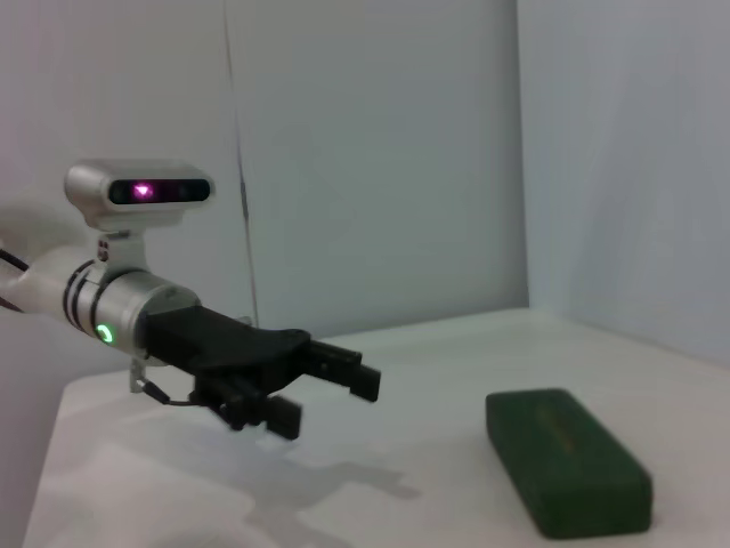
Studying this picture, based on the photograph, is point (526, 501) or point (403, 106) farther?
point (403, 106)

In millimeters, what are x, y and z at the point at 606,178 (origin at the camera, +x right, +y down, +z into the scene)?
(253, -106, 756)

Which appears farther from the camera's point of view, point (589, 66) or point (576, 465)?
point (589, 66)

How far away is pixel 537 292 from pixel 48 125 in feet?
2.020

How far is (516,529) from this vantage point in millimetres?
400

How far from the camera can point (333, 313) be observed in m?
0.875

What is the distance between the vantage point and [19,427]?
2.519 ft

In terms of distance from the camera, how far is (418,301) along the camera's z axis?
0.917 meters

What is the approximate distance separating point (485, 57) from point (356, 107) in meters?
0.188

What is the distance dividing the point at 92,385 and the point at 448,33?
582 millimetres

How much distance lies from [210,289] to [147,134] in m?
0.187

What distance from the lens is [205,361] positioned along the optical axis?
35.8 cm

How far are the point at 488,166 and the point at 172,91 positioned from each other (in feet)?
1.339

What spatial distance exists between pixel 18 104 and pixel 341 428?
1.559 ft

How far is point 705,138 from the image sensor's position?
625mm

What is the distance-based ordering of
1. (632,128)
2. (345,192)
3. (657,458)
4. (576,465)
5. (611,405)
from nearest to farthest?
(576,465)
(657,458)
(611,405)
(632,128)
(345,192)

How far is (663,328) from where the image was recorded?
0.712 m

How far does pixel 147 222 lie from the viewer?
43.4 centimetres

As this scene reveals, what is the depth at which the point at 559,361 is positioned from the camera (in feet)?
2.305

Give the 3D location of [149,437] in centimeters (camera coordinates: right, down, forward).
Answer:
(-18.0, 13.1, 56.1)

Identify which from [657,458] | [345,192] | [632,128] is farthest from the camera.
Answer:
[345,192]

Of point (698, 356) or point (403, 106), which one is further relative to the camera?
point (403, 106)

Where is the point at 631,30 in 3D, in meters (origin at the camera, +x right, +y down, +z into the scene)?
(0.256, -0.243, 0.691)
